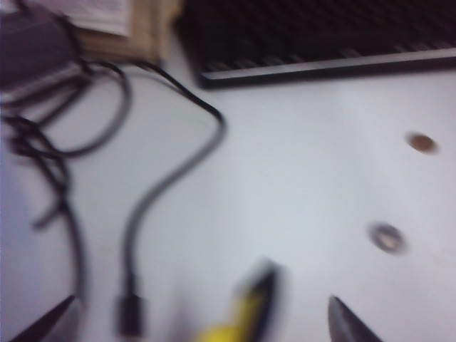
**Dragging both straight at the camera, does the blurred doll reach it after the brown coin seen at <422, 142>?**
no

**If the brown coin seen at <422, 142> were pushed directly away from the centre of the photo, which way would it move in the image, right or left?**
right

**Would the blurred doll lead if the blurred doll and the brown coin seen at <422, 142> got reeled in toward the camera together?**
yes

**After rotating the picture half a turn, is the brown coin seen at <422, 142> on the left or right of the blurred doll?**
left

